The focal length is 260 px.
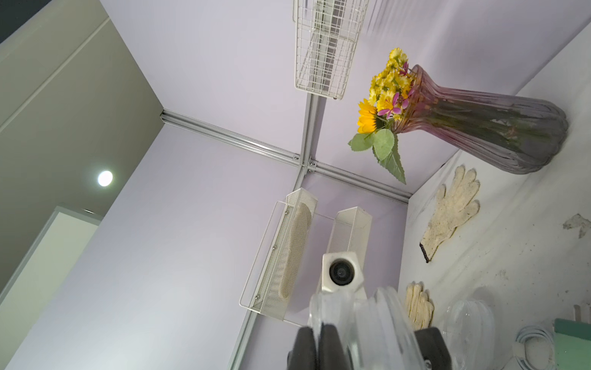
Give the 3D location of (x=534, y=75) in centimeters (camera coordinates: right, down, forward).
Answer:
(43.8, -18.7, 44.2)

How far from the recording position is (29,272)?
3.072 ft

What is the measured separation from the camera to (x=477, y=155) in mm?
382

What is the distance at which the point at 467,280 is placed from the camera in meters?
0.438

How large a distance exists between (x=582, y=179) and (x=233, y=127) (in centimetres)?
87.1

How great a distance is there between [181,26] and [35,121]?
1310 millimetres

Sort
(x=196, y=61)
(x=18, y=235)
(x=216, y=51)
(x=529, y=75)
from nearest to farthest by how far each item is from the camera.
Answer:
(x=529, y=75) < (x=216, y=51) < (x=196, y=61) < (x=18, y=235)

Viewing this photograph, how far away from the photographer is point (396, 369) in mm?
89

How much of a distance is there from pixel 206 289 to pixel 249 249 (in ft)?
0.524

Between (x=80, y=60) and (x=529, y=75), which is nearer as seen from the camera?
(x=529, y=75)

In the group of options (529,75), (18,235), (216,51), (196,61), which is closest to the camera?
(529,75)

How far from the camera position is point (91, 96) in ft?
5.576

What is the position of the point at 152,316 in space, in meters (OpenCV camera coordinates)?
(-0.394, 0.342, 0.737)

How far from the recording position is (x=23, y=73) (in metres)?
1.347

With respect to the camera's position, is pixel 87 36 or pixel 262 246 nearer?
pixel 262 246

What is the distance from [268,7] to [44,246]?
1.079 metres

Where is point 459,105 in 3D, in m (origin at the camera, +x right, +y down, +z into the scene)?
(0.232, -0.104, 0.347)

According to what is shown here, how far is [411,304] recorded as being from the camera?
611 millimetres

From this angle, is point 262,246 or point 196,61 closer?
point 196,61

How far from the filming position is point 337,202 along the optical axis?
0.896 m

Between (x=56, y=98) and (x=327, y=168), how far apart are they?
155.9 cm

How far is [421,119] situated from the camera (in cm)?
35.9

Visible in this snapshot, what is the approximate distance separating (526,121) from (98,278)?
1045mm
